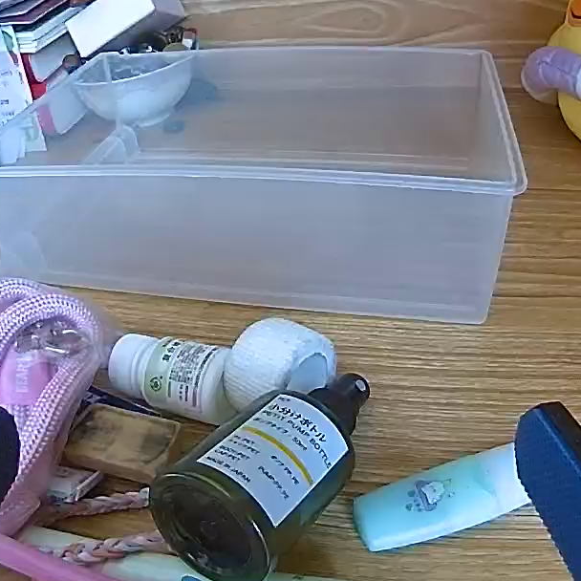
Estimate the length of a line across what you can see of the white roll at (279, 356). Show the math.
Actual size ~ 4.0 cm
Edge pixels: (224, 372), (331, 342)
Apparent size = sqrt((331 - 224)**2 + (372 - 342)**2) = 111 px
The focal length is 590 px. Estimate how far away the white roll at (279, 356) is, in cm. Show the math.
Distance from the camera = focal length * actual size / apparent size = 590 * 4.0 / 111 = 21.3 cm
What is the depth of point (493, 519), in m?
0.167
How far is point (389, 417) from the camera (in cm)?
21.5
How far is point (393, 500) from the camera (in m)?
0.173
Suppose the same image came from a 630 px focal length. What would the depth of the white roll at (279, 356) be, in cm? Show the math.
Distance from the camera = focal length * actual size / apparent size = 630 * 4.0 / 111 = 22.7 cm
